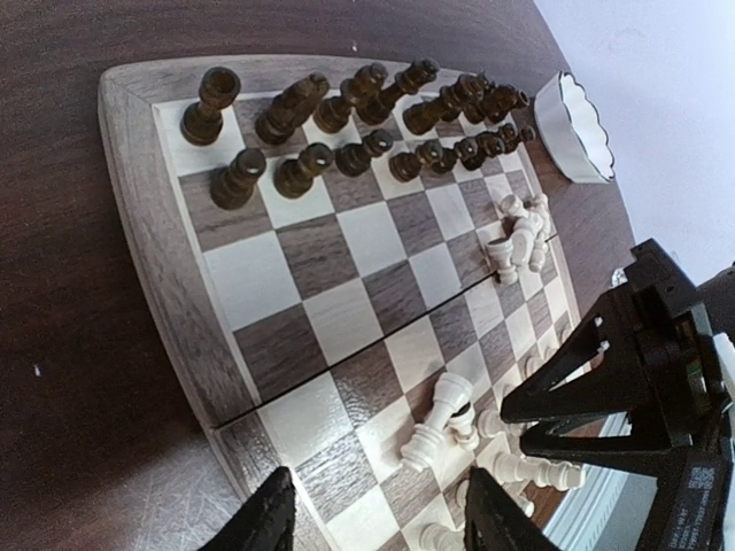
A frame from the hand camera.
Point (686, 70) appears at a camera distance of 435 mm.
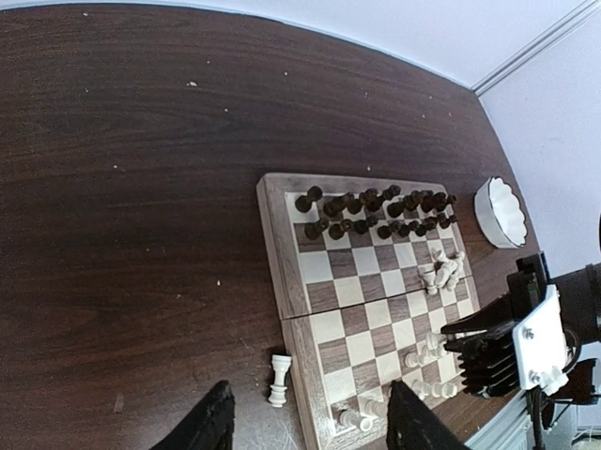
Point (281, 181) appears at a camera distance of 315 mm.
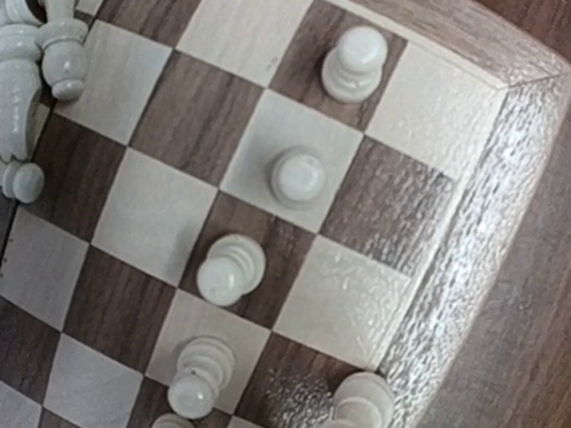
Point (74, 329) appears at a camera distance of 127 mm.
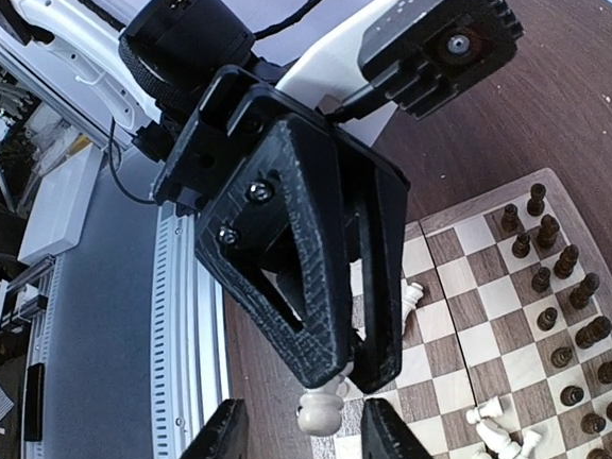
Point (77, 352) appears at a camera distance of 512 mm.
